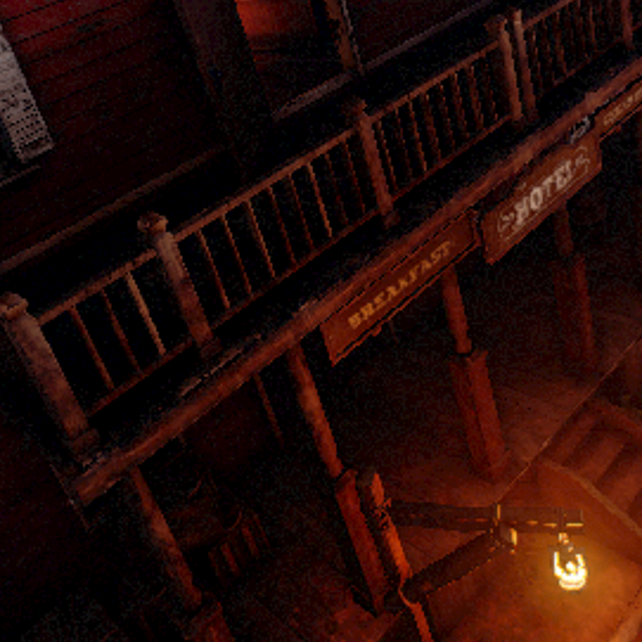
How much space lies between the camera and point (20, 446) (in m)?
8.02

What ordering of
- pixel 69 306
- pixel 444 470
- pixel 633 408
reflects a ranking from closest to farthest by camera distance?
pixel 69 306
pixel 444 470
pixel 633 408

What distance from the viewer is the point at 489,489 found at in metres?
8.89

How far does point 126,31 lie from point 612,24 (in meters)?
5.15

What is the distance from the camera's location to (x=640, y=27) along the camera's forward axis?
336 inches

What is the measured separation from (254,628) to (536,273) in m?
6.71

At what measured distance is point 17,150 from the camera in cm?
703

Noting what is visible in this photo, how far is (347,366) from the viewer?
11414 mm

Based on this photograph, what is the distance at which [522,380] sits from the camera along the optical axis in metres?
10.1

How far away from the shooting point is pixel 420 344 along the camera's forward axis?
11310 millimetres

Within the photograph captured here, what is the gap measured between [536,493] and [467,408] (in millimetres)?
1791

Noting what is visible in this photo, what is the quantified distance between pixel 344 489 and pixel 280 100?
5.09m

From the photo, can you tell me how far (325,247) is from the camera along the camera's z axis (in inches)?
229

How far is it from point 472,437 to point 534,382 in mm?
1732

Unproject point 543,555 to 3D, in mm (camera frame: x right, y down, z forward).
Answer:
(2546, 2595, 9209)

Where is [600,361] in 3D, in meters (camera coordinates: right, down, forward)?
(3.59, 0.45, 9.95)

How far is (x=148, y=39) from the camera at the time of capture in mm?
7636

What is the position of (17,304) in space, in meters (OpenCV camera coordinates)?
(-1.72, -0.12, 4.33)

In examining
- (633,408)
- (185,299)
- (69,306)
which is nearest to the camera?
(69,306)

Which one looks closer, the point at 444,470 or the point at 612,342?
the point at 444,470

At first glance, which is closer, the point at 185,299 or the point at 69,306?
the point at 69,306

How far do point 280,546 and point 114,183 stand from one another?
4471 mm

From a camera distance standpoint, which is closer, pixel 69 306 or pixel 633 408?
pixel 69 306
